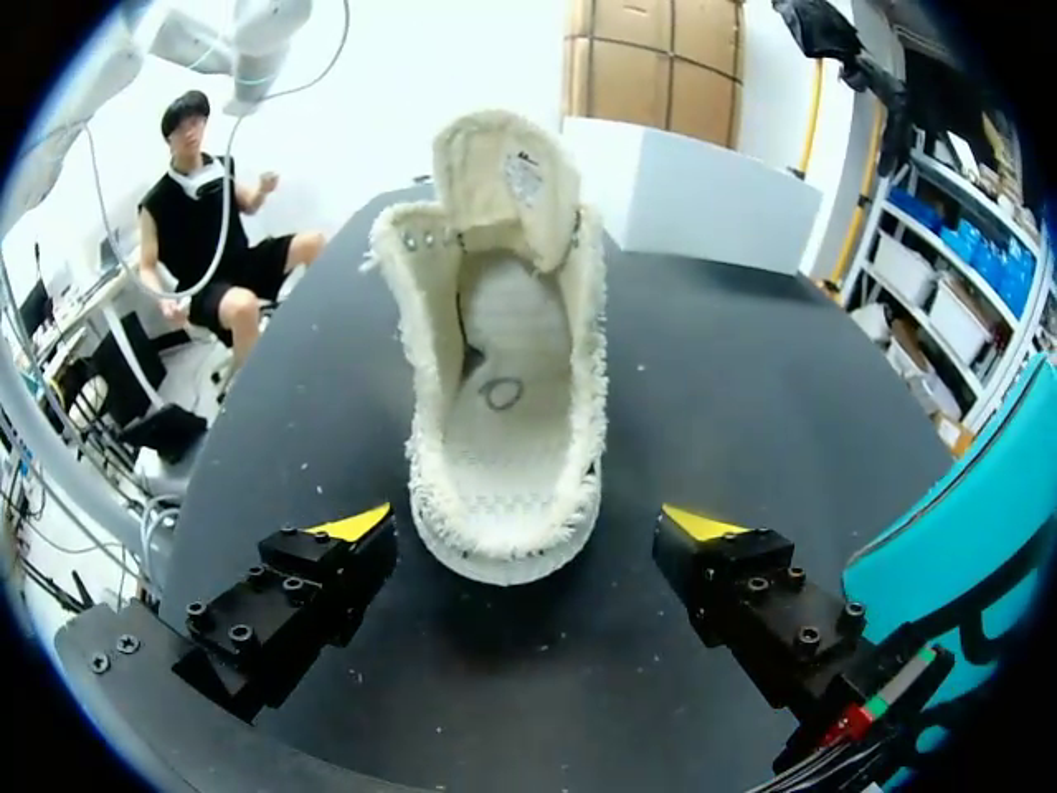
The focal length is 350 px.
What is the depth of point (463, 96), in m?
1.022
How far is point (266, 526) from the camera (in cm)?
12.6
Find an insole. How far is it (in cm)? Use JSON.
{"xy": [507, 420], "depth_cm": 16.7}
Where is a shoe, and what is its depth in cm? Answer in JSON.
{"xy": [492, 268], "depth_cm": 18.8}
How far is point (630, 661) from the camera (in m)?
0.099
